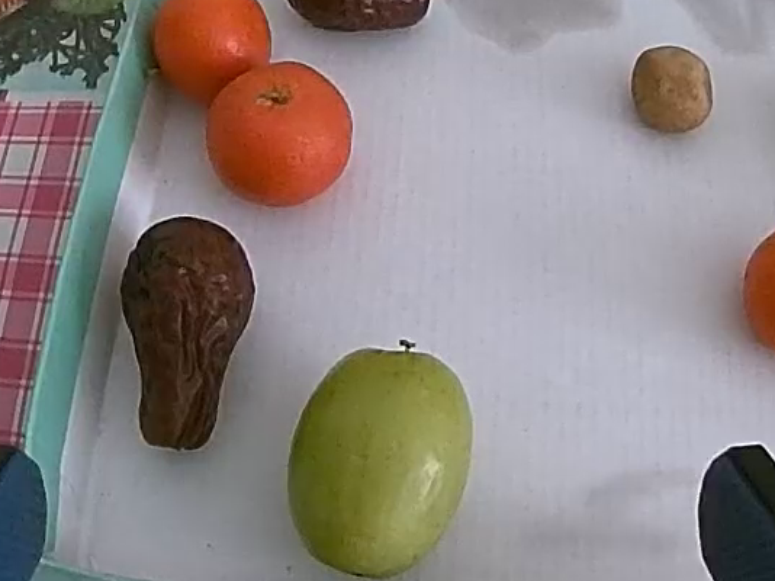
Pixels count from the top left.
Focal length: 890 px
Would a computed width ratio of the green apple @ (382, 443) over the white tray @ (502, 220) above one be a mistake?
yes

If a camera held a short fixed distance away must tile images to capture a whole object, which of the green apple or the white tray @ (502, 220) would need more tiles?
the white tray

